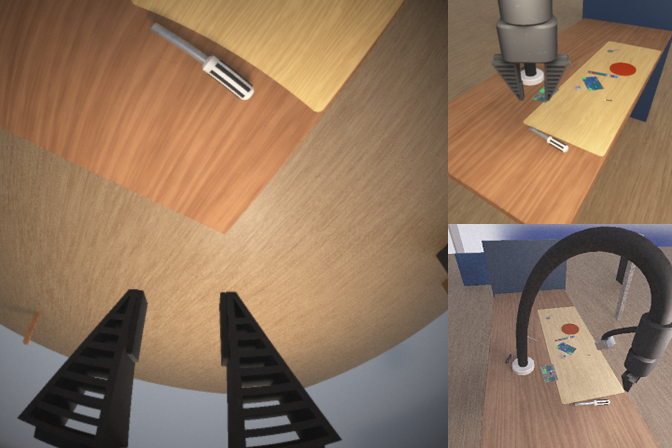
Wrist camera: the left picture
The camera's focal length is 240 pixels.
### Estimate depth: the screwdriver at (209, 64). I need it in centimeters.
19.0 cm

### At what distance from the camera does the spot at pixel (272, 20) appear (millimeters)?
175 mm

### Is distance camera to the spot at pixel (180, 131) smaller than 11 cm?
no

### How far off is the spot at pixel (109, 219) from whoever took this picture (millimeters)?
1120 mm

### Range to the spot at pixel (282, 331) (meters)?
1.999 m

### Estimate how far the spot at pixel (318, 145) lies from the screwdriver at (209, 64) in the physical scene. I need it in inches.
33.6 in

